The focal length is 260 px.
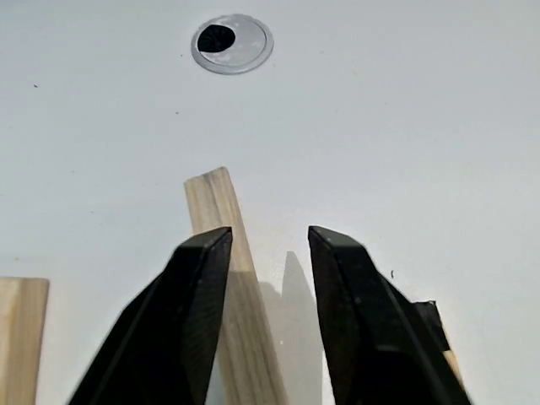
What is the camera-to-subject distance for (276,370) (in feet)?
0.360

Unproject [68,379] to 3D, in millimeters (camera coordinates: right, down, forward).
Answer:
(-86, 69, 108)

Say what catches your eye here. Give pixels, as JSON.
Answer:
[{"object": "round cable grommet", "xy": [233, 42]}]

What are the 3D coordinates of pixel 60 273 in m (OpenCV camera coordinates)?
(-0.102, 0.027, 0.125)

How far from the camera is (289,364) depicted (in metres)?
0.111

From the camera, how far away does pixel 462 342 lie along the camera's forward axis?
0.371 ft

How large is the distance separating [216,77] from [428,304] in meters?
0.181

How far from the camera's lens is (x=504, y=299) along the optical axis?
120mm

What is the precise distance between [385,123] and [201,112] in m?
0.115

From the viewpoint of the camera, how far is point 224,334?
11.4 centimetres

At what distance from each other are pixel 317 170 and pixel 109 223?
117 millimetres

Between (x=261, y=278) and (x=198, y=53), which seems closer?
(x=261, y=278)

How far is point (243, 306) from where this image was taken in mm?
118

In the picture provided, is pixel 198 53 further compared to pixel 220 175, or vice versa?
pixel 198 53

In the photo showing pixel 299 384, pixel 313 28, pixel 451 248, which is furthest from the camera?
pixel 313 28

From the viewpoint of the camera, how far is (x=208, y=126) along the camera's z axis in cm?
15.8

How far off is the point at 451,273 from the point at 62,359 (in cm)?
18.3

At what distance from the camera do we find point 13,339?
3.89 inches
